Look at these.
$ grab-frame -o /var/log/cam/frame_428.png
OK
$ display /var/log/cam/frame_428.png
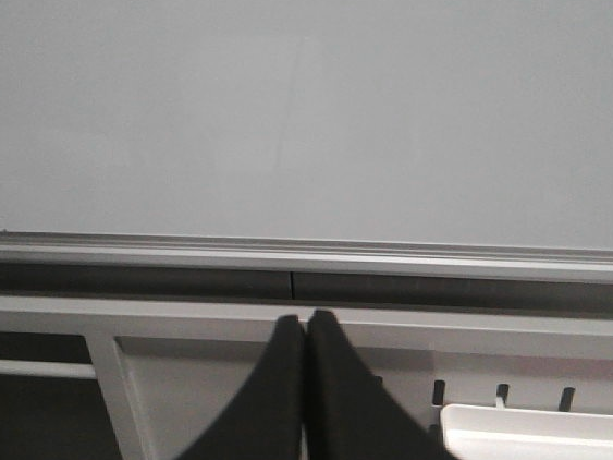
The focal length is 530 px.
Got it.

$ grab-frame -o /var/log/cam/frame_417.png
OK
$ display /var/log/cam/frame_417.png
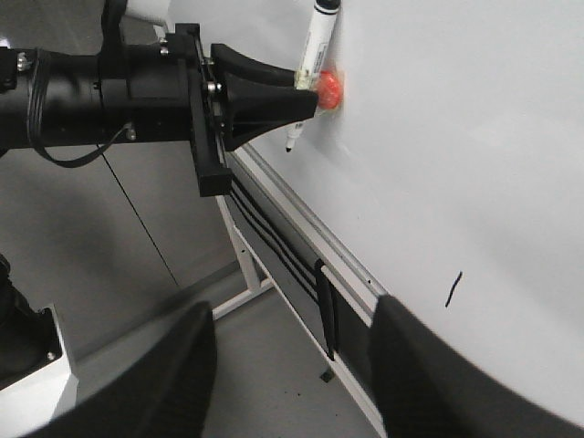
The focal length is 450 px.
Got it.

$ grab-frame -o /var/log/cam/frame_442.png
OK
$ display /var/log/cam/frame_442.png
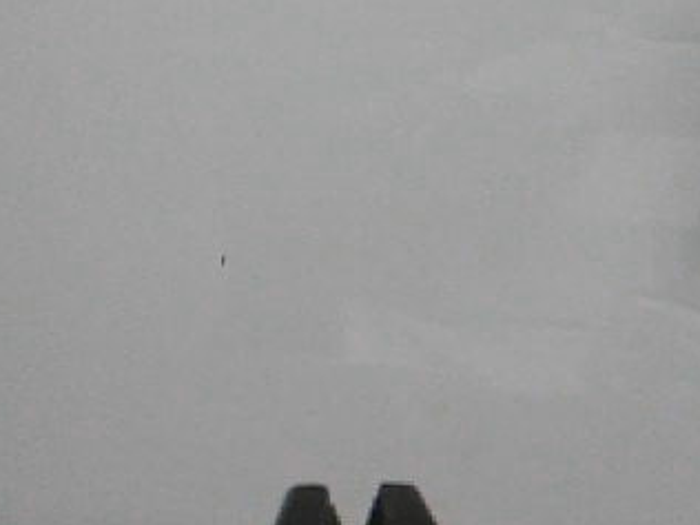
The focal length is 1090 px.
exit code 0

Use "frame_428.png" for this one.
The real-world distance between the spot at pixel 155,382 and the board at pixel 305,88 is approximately 238mm.
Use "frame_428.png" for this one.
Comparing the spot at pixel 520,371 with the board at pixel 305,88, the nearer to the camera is the board at pixel 305,88.
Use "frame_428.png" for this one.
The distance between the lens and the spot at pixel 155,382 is 382mm.
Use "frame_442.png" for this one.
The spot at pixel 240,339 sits 284mm from the camera.
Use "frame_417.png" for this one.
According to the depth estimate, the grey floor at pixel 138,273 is 1219mm from the camera.
